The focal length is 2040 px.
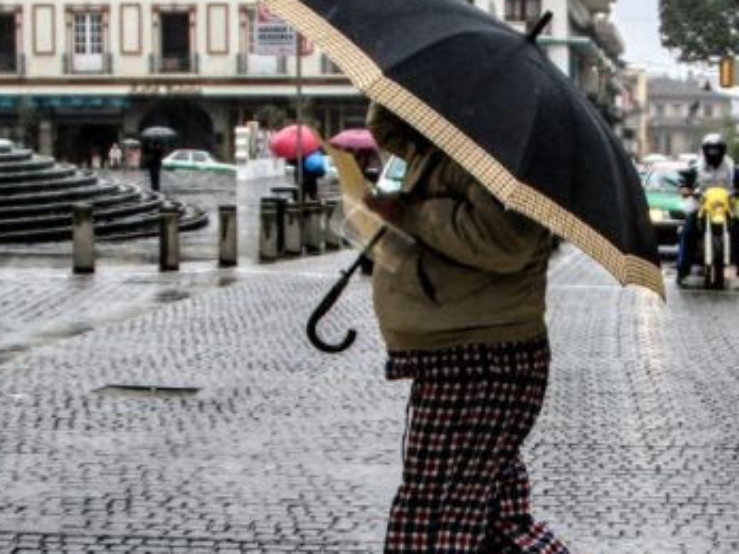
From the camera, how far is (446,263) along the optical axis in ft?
17.0

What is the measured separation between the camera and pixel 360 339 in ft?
55.5

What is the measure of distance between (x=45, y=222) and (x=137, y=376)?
19923 mm

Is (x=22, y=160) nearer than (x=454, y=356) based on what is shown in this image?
No

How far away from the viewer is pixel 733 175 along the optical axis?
2492 cm

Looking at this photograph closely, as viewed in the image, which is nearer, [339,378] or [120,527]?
[120,527]

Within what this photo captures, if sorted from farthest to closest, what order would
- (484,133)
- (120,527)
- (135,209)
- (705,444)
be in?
(135,209) > (705,444) > (120,527) > (484,133)

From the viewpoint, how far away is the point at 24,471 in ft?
33.4

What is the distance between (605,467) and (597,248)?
5.40 m

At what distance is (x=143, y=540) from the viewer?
27.7ft

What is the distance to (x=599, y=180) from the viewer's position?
5.09 metres

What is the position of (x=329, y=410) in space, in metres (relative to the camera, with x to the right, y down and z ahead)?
(-0.25, 0.81, 12.51)

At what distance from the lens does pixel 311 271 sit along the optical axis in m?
26.4

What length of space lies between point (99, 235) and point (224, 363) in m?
19.7

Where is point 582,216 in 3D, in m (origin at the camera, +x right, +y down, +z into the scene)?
(0.52, -0.15, 4.99)

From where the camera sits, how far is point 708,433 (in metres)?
11.6

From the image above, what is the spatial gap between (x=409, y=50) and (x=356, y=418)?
7226 mm

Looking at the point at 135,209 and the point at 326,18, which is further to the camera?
the point at 135,209

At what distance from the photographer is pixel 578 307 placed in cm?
2070

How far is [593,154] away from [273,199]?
86.9 ft

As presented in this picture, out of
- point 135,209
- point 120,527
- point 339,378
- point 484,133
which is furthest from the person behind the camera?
point 135,209

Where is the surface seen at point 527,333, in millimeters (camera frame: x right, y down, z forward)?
(406, 145, 5267)

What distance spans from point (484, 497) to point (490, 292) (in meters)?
0.54
